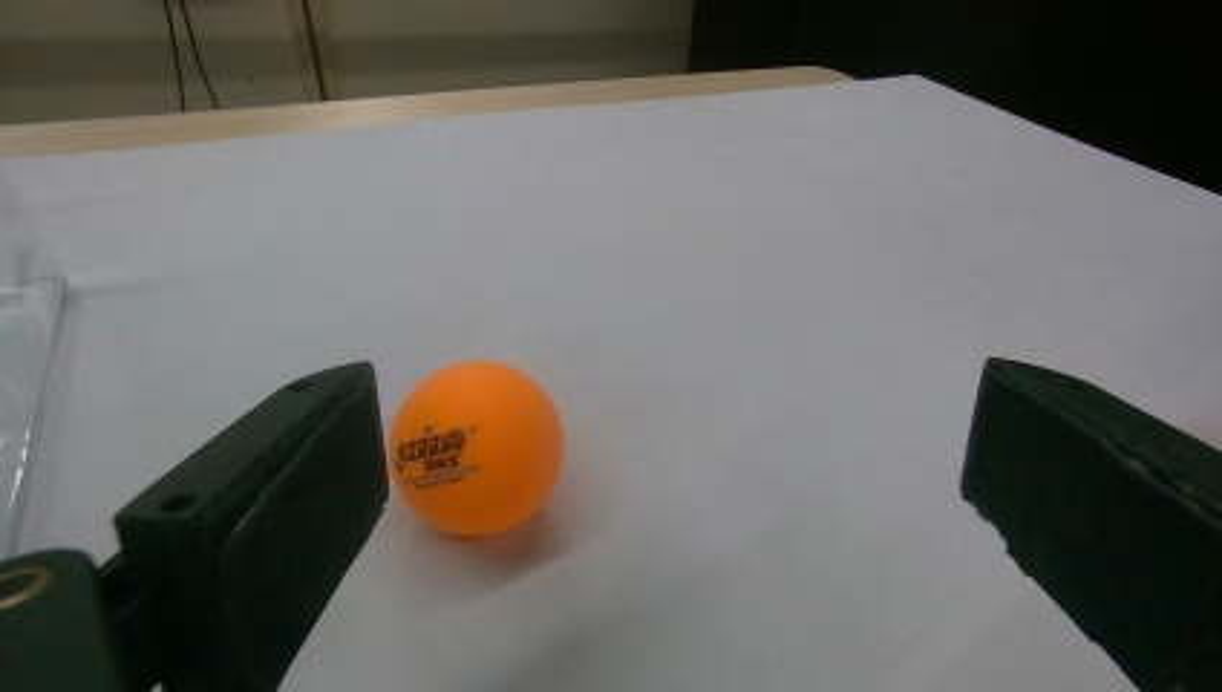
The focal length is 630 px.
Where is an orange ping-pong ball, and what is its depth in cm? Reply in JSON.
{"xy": [476, 433], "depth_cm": 12.9}
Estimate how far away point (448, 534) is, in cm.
15.3
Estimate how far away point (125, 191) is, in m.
0.26
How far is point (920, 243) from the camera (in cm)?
29.4
